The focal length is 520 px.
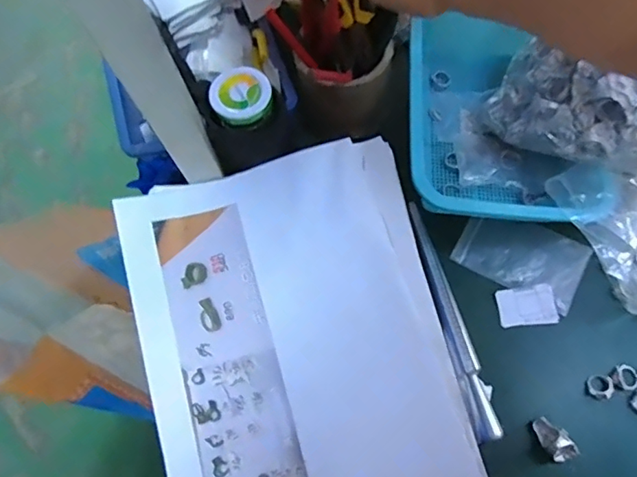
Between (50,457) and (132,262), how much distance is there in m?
1.02

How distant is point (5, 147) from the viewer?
4.956 ft

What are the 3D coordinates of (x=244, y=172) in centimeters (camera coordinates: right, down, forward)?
(-6.4, -5.8, 45.5)

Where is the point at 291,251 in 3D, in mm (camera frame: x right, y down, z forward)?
(-22, 11, 424)

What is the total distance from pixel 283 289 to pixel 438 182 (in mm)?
212

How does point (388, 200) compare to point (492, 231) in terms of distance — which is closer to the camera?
point (388, 200)

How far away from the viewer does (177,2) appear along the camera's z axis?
1.870 ft

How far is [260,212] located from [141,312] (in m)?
0.12

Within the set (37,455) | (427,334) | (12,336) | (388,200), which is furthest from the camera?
(37,455)

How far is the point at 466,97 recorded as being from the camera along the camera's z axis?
57.8 cm

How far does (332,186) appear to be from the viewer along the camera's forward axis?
432 mm

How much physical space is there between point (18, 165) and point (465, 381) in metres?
1.42

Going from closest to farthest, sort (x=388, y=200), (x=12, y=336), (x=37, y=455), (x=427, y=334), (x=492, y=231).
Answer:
(x=427, y=334) → (x=388, y=200) → (x=492, y=231) → (x=12, y=336) → (x=37, y=455)

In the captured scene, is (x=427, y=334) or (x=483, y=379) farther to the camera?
(x=483, y=379)

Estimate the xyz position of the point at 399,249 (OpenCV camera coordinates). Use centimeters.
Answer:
(6.4, 0.8, 40.3)

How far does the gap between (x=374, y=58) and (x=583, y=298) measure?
1.028ft

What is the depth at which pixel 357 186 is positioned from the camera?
1.413 feet

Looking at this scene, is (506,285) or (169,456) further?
(506,285)

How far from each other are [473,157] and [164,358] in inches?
14.14

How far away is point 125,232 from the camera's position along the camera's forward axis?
1.403 feet

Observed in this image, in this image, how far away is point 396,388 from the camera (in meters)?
0.38

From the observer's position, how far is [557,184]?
45.6 cm

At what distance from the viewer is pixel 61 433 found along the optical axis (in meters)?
1.23
